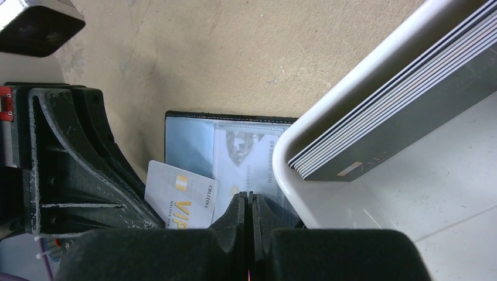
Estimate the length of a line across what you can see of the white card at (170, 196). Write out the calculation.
Real size ≈ 5.4 cm
Endpoints: (145, 191), (214, 205)
Size in the image = √((214 - 145)² + (205 - 191)²) = 70 px
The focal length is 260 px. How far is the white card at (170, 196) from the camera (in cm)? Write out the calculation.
Depth = focal length × real size / size in the image = 260 × 5.4 / 70 = 20.1 cm
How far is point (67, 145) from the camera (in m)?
0.160
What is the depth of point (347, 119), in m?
0.085
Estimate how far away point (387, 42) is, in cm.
7.6
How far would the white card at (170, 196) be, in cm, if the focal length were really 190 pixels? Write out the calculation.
Depth = focal length × real size / size in the image = 190 × 5.4 / 70 = 14.7 cm
